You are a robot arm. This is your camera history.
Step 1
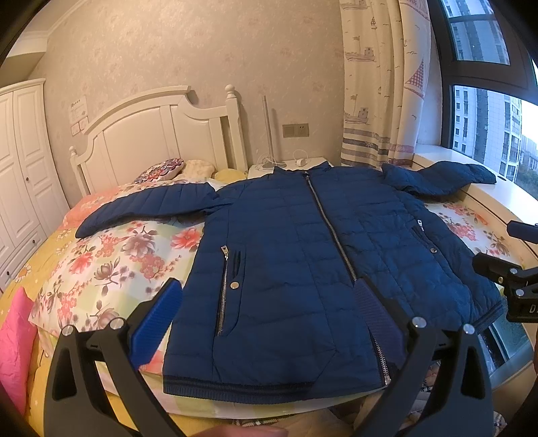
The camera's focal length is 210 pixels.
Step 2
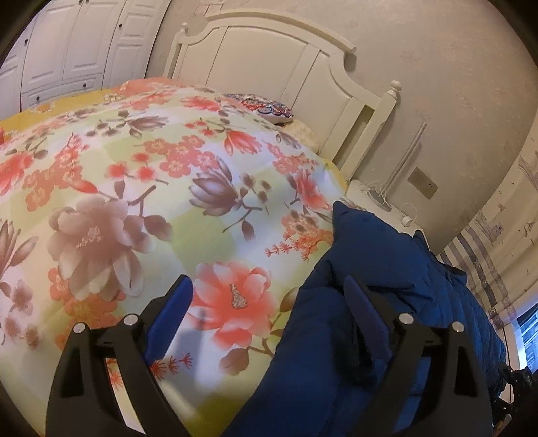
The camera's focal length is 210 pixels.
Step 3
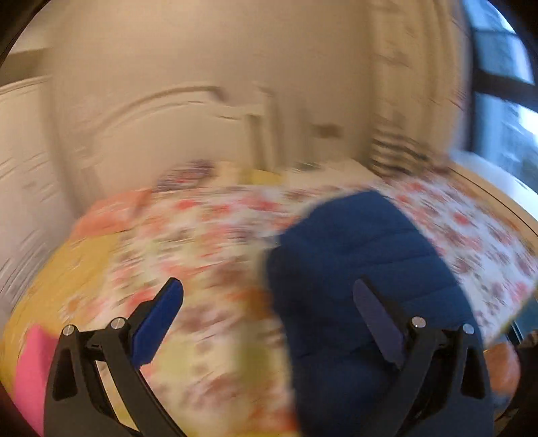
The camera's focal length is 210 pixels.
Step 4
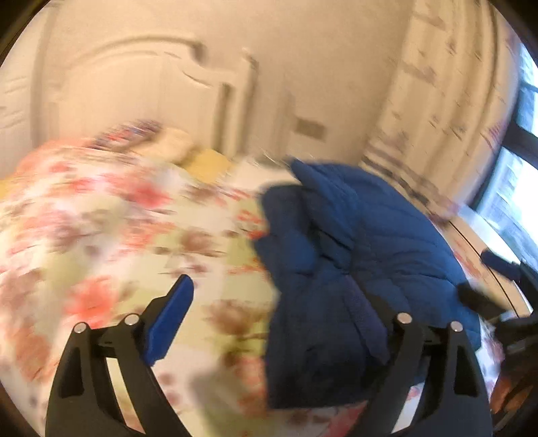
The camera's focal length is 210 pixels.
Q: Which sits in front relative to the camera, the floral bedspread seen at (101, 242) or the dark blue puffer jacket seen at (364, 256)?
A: the dark blue puffer jacket
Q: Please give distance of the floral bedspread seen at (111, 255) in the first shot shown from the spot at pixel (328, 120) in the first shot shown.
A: 53.8 inches
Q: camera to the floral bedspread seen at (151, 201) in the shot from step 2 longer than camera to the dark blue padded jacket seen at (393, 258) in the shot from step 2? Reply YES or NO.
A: NO
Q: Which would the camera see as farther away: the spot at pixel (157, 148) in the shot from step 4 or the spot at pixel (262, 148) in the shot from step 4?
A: the spot at pixel (262, 148) in the shot from step 4
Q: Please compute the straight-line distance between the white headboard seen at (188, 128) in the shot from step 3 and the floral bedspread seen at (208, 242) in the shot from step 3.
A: 40.0 inches
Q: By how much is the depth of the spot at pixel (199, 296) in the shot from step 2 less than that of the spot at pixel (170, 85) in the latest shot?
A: 25.8 inches
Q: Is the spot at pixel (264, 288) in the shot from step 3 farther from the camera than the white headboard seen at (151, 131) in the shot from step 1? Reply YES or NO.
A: NO
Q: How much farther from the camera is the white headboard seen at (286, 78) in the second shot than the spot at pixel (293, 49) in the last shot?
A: 5.5 inches
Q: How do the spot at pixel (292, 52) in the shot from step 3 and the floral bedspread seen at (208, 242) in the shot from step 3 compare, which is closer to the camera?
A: the floral bedspread seen at (208, 242) in the shot from step 3
